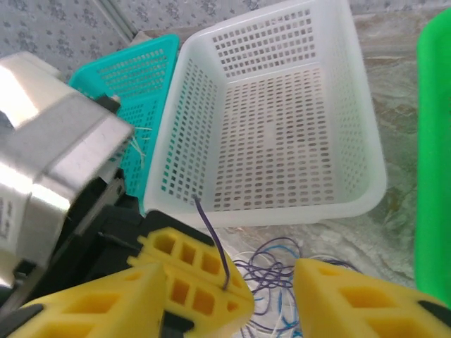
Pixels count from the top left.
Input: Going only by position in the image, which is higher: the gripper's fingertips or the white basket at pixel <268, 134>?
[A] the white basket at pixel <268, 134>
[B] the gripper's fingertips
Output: A
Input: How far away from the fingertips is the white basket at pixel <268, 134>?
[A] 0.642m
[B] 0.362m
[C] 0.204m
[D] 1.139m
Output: B
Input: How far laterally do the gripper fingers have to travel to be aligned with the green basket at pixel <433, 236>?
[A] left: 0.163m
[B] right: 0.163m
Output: B
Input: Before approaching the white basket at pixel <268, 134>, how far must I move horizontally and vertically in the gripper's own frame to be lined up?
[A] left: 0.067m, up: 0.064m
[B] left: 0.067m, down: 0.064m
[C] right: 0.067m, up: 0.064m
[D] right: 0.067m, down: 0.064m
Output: D
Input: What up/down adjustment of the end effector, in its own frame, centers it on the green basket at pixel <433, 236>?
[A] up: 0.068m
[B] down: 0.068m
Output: B
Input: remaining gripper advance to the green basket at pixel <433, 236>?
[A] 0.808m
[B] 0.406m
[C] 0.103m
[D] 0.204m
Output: C
